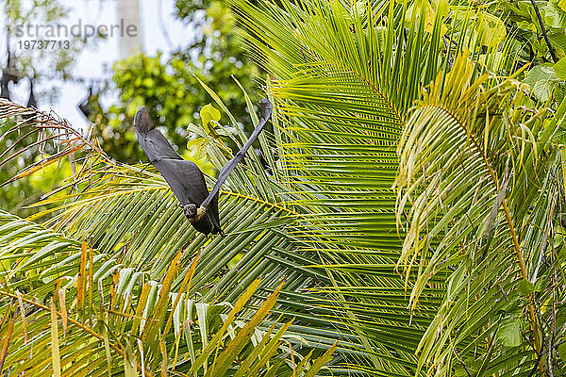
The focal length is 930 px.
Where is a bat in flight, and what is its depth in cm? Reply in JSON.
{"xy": [190, 172], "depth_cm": 352.1}
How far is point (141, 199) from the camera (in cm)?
401.0
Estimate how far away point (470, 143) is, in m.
3.145
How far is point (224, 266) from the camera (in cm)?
388.4
